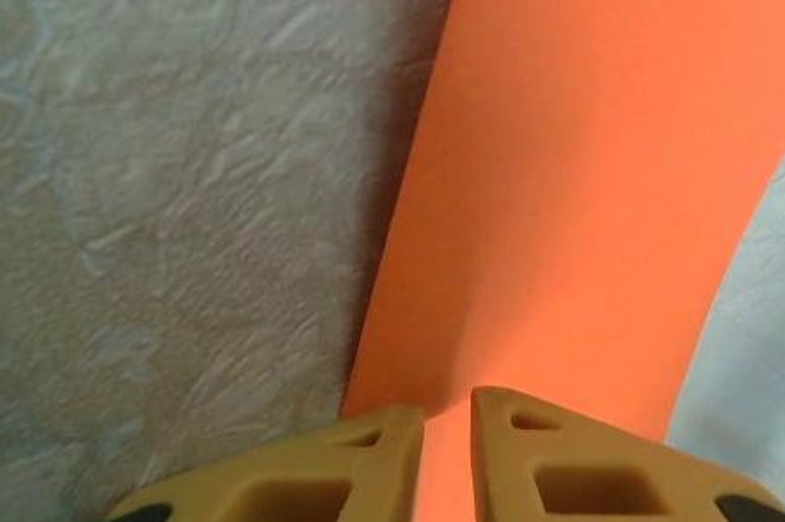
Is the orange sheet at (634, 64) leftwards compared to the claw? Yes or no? No.
